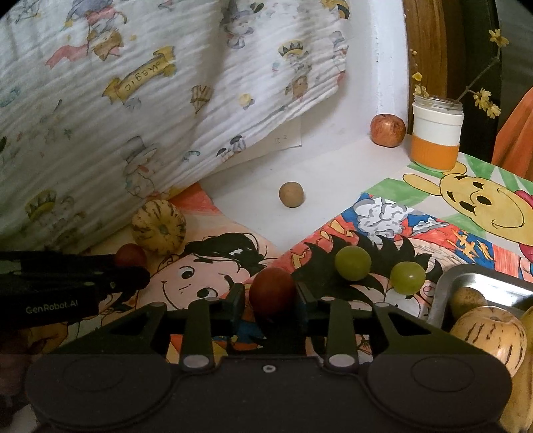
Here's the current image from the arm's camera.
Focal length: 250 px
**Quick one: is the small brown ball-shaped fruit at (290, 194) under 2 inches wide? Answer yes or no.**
Yes

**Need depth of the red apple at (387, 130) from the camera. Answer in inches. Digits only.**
14.2

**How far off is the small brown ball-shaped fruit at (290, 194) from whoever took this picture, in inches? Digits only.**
10.0

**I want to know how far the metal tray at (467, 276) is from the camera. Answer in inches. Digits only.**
5.5

